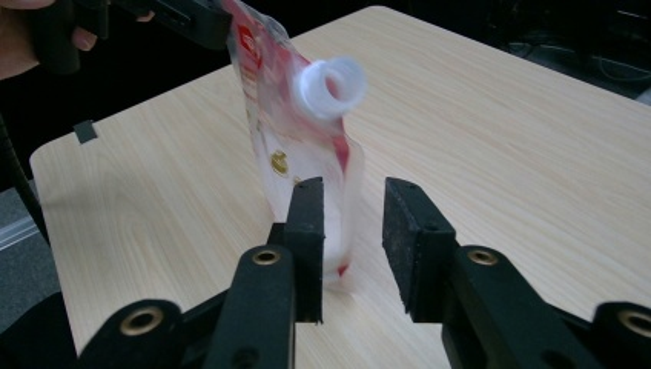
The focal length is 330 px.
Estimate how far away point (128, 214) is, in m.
0.331
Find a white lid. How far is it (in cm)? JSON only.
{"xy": [330, 80], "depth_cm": 11.2}
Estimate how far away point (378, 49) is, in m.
0.504
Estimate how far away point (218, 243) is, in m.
0.302
